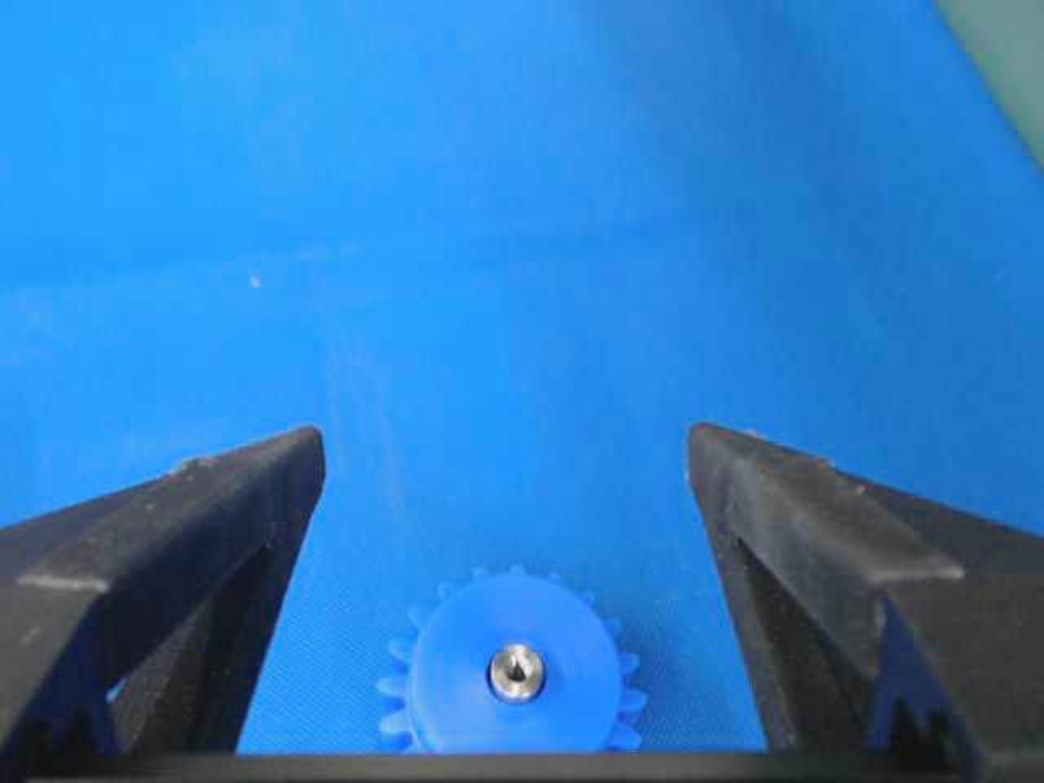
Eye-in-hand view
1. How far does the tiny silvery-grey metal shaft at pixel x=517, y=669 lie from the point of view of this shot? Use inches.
Roughly 9.4 in from the viewpoint.
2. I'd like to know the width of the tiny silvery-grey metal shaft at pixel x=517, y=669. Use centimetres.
I'd estimate 1.3 cm.
